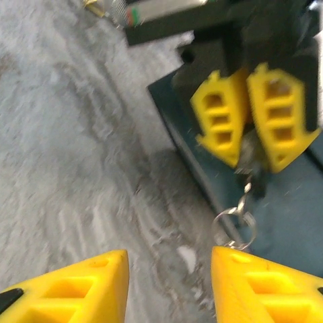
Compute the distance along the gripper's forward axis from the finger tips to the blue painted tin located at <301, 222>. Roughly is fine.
4cm forward.

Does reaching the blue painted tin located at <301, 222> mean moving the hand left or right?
right

